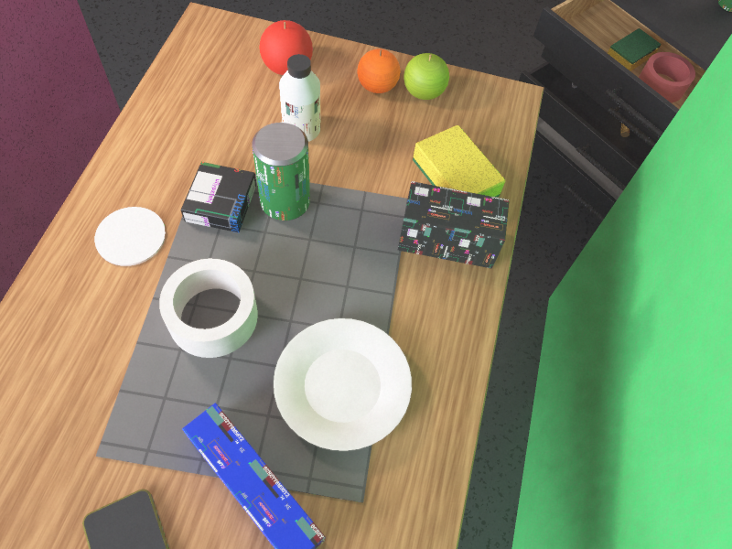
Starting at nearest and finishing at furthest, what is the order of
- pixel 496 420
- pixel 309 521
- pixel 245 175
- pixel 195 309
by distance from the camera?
1. pixel 309 521
2. pixel 195 309
3. pixel 245 175
4. pixel 496 420

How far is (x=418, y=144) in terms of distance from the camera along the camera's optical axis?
87.1cm

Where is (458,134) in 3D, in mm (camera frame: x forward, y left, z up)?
(884, -129, 195)

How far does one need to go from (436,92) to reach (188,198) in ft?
1.272

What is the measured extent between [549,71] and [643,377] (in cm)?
100.1

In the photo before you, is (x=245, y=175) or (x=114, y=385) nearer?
(x=114, y=385)

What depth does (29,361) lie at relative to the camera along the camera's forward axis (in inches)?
28.60

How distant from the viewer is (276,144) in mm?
743

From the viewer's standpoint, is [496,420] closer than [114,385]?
No

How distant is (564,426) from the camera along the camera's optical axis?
3.685 feet

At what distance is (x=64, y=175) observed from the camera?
1217 mm

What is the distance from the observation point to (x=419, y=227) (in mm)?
770

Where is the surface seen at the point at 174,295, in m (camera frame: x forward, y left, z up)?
(0.724, 0.219, -0.023)

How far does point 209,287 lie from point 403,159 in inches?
12.90

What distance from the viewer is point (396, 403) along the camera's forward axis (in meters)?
0.712

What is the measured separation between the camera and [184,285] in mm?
743

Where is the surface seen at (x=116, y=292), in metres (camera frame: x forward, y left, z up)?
(0.775, 0.304, -0.022)

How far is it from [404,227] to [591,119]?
3.213 ft

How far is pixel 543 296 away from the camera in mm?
1530

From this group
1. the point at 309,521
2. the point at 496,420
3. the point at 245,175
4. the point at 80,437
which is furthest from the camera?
the point at 496,420

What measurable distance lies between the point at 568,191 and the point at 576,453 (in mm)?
867

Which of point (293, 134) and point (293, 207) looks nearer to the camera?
point (293, 134)

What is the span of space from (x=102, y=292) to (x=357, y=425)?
0.350 m
